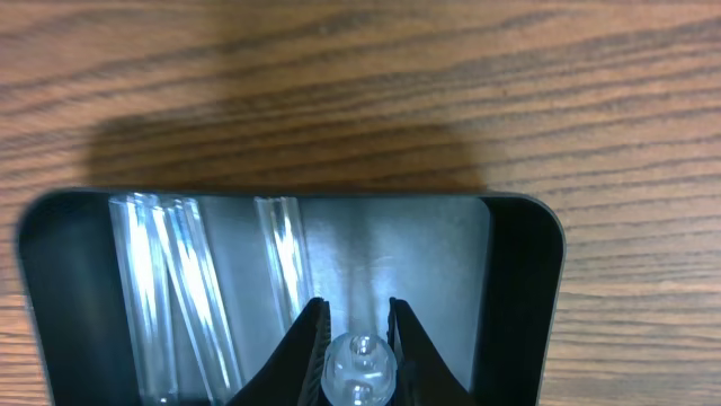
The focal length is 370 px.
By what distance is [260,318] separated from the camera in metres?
0.173

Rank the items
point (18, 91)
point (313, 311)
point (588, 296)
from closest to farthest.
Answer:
1. point (313, 311)
2. point (18, 91)
3. point (588, 296)

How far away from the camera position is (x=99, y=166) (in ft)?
0.518

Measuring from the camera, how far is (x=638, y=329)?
0.185 meters

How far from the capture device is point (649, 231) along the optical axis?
0.567ft

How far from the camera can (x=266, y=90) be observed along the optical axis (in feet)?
0.499

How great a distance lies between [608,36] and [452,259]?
115mm

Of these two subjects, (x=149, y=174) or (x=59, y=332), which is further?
(x=149, y=174)

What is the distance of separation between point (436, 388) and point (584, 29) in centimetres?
15.8

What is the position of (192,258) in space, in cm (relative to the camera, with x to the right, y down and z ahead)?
(-7.5, 2.3, 16.4)

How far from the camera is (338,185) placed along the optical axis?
0.533 ft

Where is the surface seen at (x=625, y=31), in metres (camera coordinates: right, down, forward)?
(0.110, -0.073, 0.152)

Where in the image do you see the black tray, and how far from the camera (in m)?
(521, 296), 0.148 m

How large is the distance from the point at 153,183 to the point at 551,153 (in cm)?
17.5

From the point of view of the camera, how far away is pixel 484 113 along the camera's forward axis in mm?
157

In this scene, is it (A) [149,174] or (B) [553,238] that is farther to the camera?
(A) [149,174]

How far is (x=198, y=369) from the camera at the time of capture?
17.7cm

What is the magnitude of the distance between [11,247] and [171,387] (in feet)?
0.317
